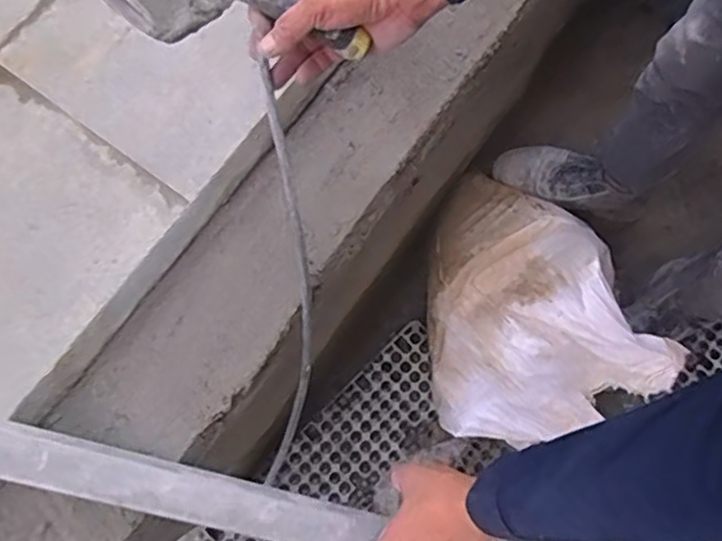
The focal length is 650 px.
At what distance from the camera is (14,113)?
1154mm

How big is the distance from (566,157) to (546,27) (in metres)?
0.233

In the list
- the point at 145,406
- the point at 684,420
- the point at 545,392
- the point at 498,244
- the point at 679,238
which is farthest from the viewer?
the point at 679,238

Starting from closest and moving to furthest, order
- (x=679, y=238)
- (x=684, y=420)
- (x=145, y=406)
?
(x=684, y=420) < (x=145, y=406) < (x=679, y=238)

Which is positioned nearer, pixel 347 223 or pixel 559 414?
pixel 347 223

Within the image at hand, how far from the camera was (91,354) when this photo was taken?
2.108ft

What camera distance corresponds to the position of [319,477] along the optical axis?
1.115 m

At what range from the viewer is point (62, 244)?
43.68 inches

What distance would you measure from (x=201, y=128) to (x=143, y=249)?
22.2cm

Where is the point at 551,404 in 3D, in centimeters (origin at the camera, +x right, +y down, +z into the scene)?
(28.0, 19.2, 93.4)

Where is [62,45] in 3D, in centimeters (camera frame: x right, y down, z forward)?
(-50.8, -39.3, 117.3)

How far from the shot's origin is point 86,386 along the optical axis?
2.119 feet

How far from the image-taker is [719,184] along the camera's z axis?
1.211 meters

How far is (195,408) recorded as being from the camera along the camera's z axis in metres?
0.638

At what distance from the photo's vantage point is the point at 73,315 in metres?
1.083

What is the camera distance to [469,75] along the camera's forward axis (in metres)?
0.681

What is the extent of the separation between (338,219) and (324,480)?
60.9cm

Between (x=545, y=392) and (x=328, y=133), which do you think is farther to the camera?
(x=545, y=392)

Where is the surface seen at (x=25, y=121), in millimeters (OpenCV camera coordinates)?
(-554, -254, 1152)

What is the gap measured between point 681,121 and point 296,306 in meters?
0.591

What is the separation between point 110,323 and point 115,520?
0.175m

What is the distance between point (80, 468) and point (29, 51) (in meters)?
0.875

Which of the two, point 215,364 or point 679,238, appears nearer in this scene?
point 215,364
